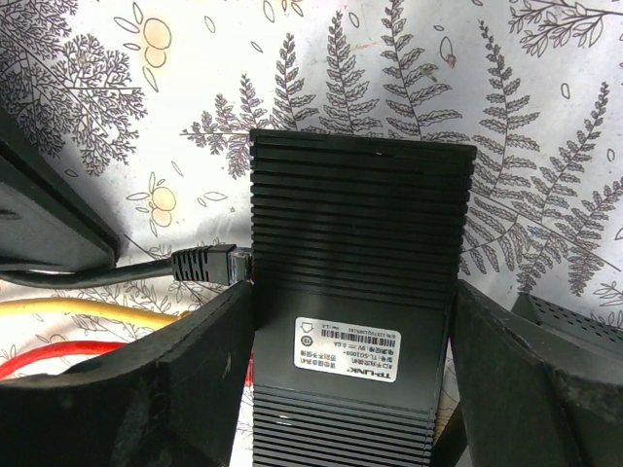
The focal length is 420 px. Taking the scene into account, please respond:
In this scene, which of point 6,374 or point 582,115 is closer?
point 582,115

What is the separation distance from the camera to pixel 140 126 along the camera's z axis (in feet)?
0.55

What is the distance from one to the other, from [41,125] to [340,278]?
13.6cm

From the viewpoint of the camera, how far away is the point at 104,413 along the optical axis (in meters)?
0.06

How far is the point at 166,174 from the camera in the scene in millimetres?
169

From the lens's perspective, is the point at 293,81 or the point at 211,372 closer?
the point at 211,372

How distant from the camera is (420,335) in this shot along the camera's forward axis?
0.434ft

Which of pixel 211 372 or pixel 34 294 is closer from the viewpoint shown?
pixel 211 372

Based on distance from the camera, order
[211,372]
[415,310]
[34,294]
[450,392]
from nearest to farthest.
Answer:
[211,372], [415,310], [450,392], [34,294]

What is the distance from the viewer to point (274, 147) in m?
0.13

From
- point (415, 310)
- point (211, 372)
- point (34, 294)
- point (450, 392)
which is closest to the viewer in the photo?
point (211, 372)

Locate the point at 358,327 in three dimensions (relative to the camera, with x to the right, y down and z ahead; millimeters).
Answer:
(16, 31, 137)

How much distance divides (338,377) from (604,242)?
0.338 feet

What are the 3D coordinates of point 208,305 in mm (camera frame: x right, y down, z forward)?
(-29, 20, 122)

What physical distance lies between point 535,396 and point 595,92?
4.04 inches

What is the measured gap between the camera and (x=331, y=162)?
0.12 m

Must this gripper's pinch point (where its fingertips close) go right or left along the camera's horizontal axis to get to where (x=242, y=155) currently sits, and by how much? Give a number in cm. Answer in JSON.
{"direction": "left", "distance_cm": 3.9}

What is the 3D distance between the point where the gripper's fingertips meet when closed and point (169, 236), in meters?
0.08

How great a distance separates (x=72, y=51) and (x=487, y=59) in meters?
0.15

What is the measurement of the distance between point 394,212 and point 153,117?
0.10 meters

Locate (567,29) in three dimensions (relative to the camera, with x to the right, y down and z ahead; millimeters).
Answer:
(79, -63, 122)

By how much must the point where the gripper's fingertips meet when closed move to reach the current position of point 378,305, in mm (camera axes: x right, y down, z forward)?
(7, 3, -15)

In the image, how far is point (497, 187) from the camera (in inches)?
5.47

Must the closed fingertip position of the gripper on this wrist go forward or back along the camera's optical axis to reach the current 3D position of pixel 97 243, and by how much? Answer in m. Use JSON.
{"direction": "forward", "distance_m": 0.023}

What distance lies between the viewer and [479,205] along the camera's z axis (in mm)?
142

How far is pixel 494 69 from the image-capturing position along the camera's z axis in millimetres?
130

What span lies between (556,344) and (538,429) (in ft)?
0.06
